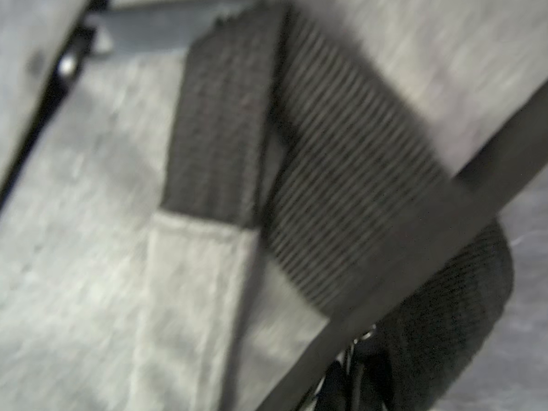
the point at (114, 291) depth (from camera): 7.8 centimetres
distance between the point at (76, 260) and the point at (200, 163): 3.8 centimetres
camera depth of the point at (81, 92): 7.3 centimetres
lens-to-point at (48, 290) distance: 8.5 centimetres
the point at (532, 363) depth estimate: 7.1 centimetres
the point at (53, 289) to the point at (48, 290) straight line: 0.1 centimetres
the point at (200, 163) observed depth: 6.6 centimetres
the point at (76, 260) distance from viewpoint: 8.1 centimetres
